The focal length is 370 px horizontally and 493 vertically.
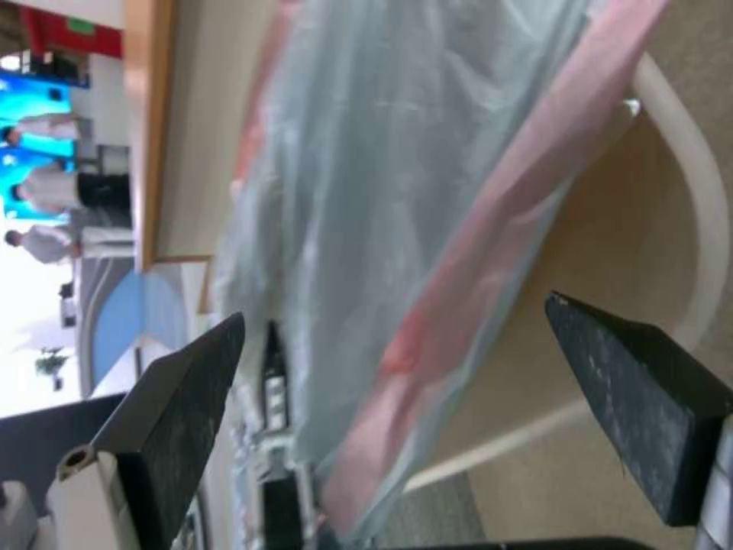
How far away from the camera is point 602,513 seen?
444 millimetres

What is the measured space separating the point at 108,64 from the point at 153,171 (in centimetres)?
72.8

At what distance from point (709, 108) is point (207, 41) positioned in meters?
0.462

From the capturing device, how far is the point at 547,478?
50.1 centimetres

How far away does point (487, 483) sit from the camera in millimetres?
579

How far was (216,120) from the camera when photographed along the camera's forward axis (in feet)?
1.148

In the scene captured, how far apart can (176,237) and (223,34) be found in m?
0.208

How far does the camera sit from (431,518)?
2.251 ft

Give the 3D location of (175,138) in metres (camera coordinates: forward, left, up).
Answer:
(0.339, 0.176, 0.094)

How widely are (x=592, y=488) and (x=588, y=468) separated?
18 mm

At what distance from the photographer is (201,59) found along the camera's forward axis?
0.302m

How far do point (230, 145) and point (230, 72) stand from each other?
2.67 inches

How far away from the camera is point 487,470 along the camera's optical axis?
0.581 metres

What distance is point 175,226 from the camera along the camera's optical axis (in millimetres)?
419

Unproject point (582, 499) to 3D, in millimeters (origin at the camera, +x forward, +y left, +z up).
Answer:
(463, -270, -211)

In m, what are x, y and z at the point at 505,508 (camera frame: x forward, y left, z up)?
(0.555, -0.206, -0.263)

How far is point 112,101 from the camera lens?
91.0 cm
